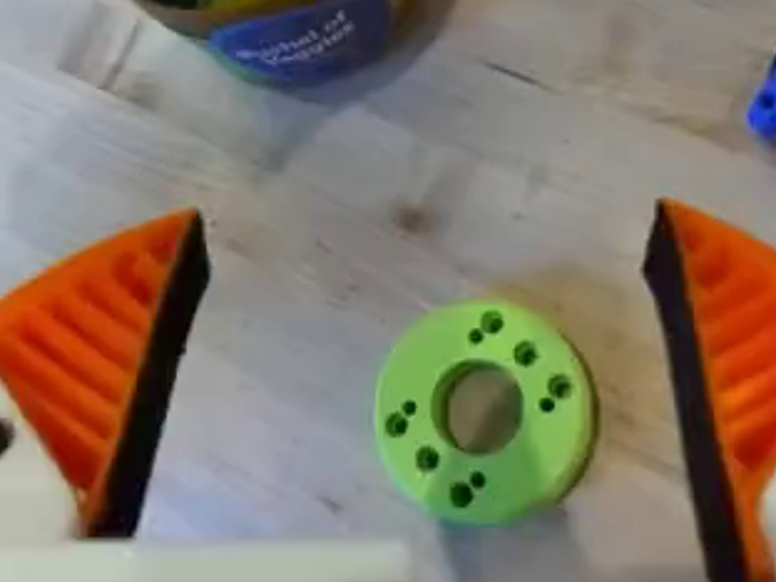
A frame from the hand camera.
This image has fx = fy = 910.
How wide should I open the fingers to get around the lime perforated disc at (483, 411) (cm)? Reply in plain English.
Maybe 8.9 centimeters.

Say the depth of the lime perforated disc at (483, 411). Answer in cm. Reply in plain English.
Close to 37.8 centimeters.

